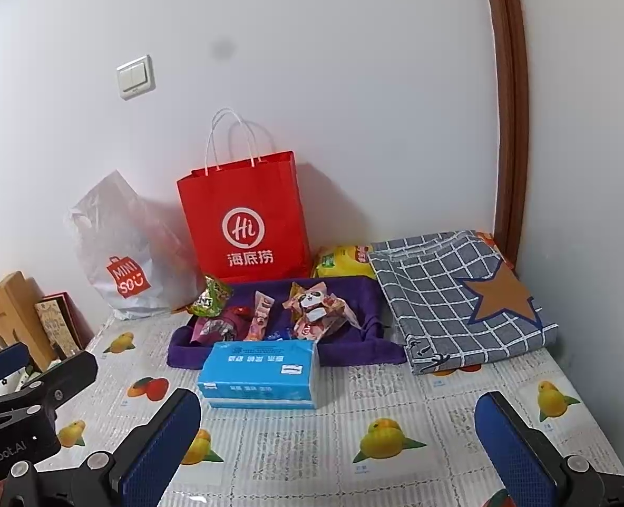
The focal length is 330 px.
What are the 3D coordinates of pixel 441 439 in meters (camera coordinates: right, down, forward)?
(0.150, 0.214, 0.312)

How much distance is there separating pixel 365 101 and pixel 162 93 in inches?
16.88

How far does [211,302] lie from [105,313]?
60.5 centimetres

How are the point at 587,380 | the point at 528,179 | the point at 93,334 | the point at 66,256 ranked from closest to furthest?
1. the point at 587,380
2. the point at 528,179
3. the point at 66,256
4. the point at 93,334

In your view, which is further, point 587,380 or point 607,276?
point 587,380

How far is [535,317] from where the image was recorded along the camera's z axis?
424 millimetres

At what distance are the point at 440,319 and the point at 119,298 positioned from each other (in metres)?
0.655

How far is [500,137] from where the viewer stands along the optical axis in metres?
0.610

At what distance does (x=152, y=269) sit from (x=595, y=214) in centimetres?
82.7

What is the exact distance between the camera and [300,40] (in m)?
0.552

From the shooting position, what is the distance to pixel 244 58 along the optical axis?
568mm

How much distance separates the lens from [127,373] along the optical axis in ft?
1.603

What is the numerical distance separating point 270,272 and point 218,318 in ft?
0.581

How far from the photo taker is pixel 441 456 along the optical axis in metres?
0.290

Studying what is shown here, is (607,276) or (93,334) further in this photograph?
(93,334)

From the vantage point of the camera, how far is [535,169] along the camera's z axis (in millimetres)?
555

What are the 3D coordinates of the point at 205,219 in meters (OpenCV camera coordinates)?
(-0.207, -0.070, 0.610)

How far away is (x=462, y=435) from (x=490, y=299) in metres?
0.271

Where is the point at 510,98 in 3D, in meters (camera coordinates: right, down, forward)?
(0.406, -0.349, 0.542)

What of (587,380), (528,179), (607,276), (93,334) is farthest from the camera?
(93,334)

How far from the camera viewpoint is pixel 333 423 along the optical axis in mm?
364

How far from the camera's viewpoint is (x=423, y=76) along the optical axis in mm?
573
